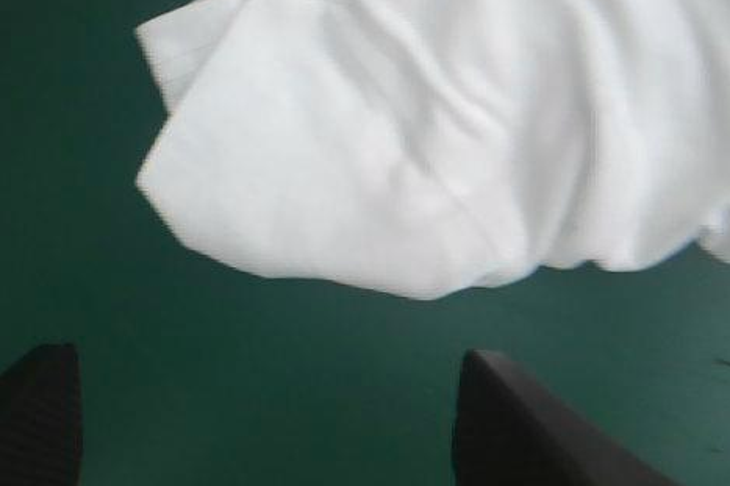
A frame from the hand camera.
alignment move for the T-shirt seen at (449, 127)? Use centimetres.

right 5.3 cm and up 1.4 cm

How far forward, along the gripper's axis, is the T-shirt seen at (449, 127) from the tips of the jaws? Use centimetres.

11.2 cm

